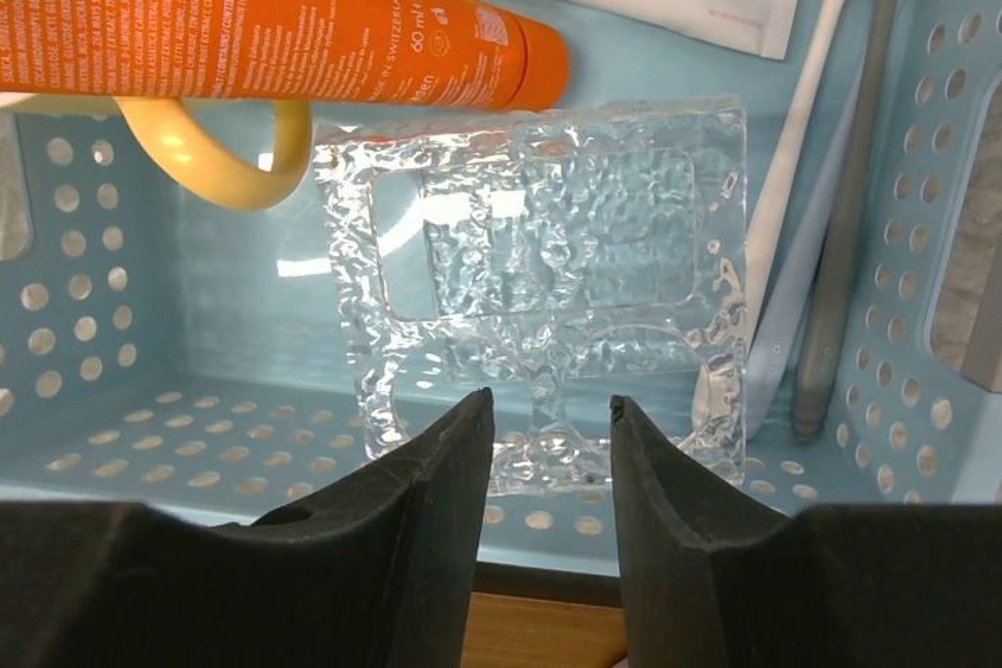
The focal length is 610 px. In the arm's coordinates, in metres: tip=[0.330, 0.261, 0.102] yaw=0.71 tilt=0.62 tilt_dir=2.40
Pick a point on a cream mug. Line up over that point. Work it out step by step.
Cream mug: pixel (227, 181)
Going straight down, the gripper lands at: (551, 398)
Error right in the picture: about -0.073 m
Error up in the picture: about 0.055 m
Picture right, in the arm's axes = (cos(yaw), sin(yaw)) = (cos(0.71), sin(0.71)) = (0.758, 0.652)
Picture up, in the arm's axes = (-sin(yaw), cos(yaw)) = (-0.652, 0.758)
Move = error right * picture right + error up * picture up = -0.073 * (0.758, 0.652) + 0.055 * (-0.652, 0.758) = (-0.091, -0.006) m
Target = tip + move = (0.330, 0.261) + (-0.091, -0.006) = (0.239, 0.255) m
Distance to move = sqrt((-0.091)^2 + (-0.006)^2) = 0.091 m
Already lined up (within 0.02 m)? 0.091 >= 0.02, so no
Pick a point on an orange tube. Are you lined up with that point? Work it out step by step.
Orange tube: pixel (407, 52)
Going straight down, the gripper lands at: (551, 398)
Error right in the picture: about -0.036 m
Error up in the picture: about 0.085 m
Picture right, in the arm's axes = (cos(yaw), sin(yaw)) = (cos(0.71), sin(0.71)) = (0.758, 0.652)
Picture up, in the arm's axes = (-sin(yaw), cos(yaw)) = (-0.652, 0.758)
Move = error right * picture right + error up * picture up = -0.036 * (0.758, 0.652) + 0.085 * (-0.652, 0.758) = (-0.083, 0.041) m
Target = tip + move = (0.330, 0.261) + (-0.083, 0.041) = (0.247, 0.302) m
Distance to move = sqrt((-0.083)^2 + 0.041^2) = 0.093 m
Lined up (within 0.02 m)? 0.093 >= 0.02, so no
